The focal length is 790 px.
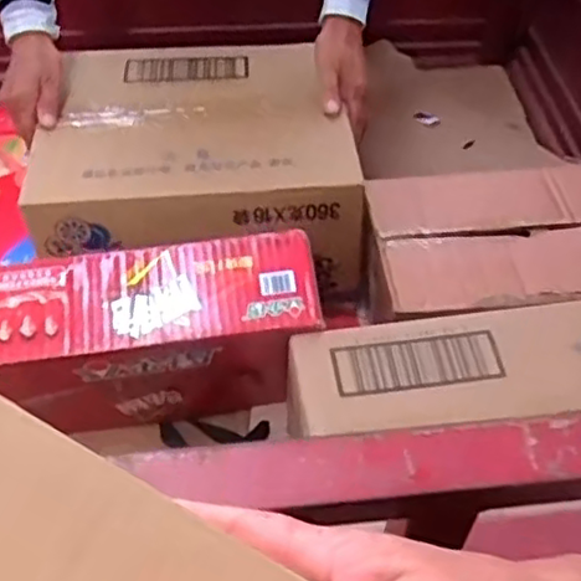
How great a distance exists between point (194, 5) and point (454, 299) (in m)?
0.753

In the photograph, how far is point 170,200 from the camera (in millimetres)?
828

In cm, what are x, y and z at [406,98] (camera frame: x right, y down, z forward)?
(19.0, -31.5, 129.6)

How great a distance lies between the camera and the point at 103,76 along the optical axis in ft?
3.215

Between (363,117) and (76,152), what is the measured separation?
32.6cm

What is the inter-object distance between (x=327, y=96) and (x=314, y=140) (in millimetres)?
53

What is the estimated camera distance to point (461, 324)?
73.4cm

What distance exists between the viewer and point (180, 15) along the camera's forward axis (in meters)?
1.307

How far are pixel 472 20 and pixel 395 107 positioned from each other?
185 millimetres

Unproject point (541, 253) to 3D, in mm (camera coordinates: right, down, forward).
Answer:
(265, -39, 832)

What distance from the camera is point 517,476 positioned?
1.334ft

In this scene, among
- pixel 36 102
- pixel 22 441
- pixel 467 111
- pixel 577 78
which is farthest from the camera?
pixel 467 111

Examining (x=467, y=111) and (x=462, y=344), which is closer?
(x=462, y=344)

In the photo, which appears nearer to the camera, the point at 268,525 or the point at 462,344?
the point at 268,525

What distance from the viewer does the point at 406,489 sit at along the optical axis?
40.3cm

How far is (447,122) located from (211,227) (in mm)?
502

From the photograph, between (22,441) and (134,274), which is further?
(134,274)

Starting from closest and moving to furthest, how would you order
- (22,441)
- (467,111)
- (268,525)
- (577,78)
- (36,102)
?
(22,441)
(268,525)
(36,102)
(577,78)
(467,111)

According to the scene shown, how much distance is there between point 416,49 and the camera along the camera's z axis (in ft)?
4.276

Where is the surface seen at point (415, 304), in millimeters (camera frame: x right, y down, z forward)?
(125, 14, 794)

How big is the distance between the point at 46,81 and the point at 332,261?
383 millimetres

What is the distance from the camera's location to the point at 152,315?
733 mm

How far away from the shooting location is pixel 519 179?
0.889m
